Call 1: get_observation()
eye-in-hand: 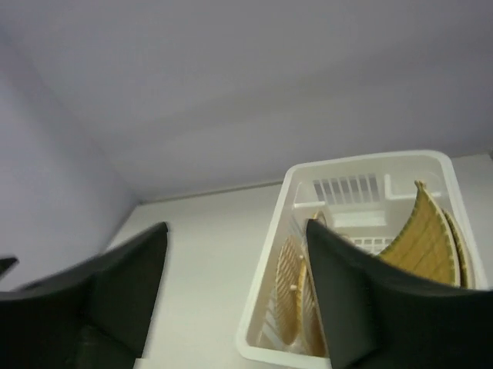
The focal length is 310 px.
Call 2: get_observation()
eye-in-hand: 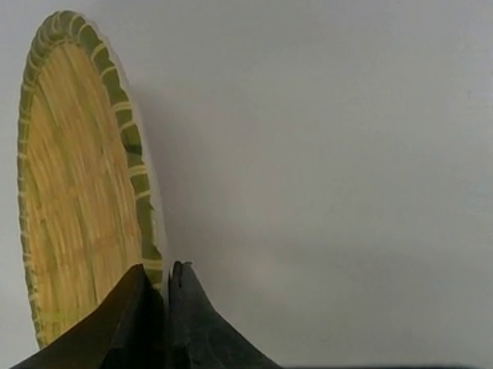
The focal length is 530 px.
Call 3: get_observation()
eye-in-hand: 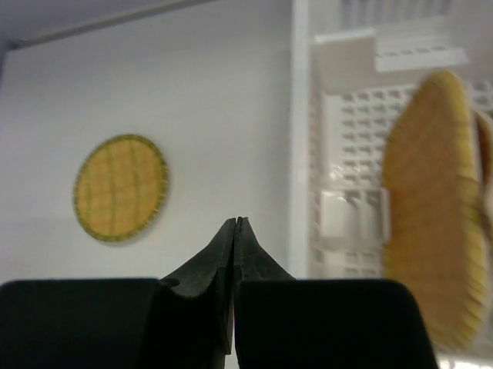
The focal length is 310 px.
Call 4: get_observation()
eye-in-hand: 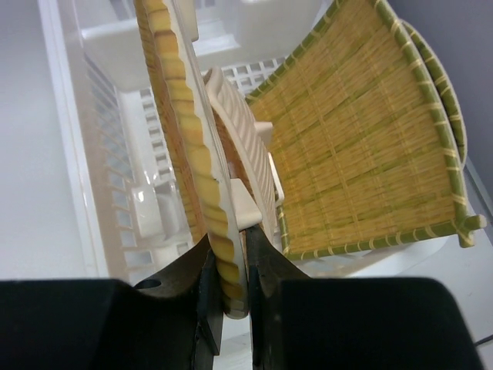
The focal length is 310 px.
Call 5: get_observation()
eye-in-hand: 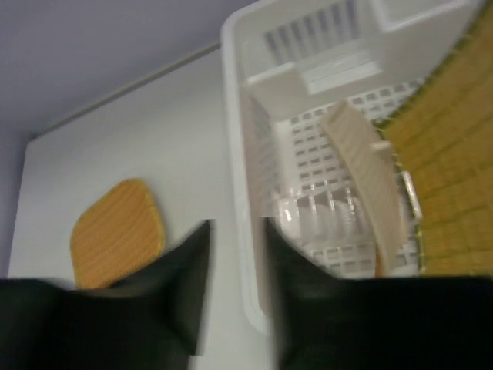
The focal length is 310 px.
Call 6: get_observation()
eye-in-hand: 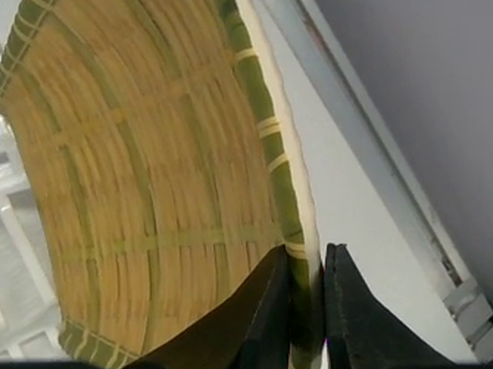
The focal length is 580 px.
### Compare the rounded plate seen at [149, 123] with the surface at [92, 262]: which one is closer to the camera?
the rounded plate seen at [149, 123]

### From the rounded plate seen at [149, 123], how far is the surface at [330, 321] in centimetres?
12.4 cm

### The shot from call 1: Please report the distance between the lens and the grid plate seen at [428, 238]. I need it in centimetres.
39.0 cm

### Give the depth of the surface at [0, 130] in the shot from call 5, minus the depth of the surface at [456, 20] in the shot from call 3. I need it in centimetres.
40.3 cm

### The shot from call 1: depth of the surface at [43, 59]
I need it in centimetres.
85.3 cm

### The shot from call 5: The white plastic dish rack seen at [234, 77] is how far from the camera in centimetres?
38.9 cm

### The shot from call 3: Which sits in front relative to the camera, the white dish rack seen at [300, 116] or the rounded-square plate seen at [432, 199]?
the rounded-square plate

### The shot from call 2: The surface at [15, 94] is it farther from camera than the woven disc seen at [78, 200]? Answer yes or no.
yes

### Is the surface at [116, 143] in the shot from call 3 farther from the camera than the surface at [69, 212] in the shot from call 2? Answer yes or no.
yes

